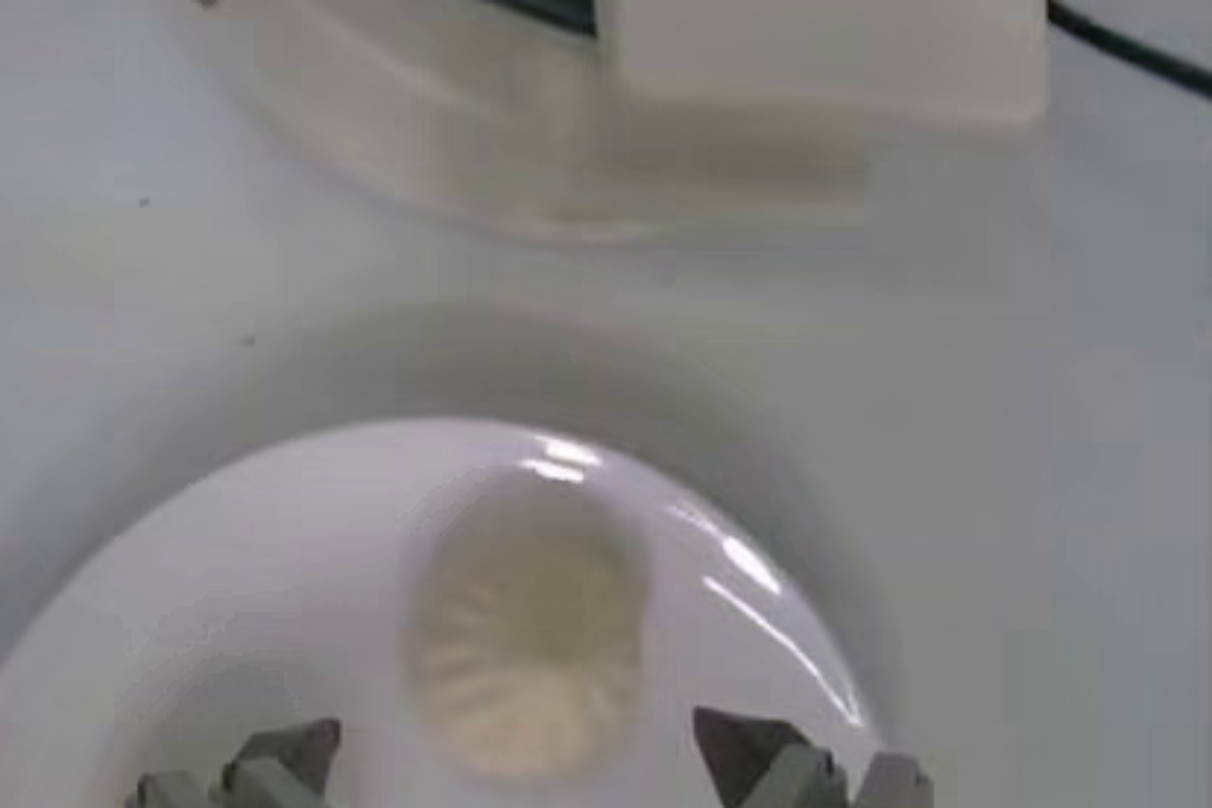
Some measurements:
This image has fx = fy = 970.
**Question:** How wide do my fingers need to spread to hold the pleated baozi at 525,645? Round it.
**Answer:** 8 cm

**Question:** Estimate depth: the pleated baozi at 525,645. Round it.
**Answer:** 30 cm

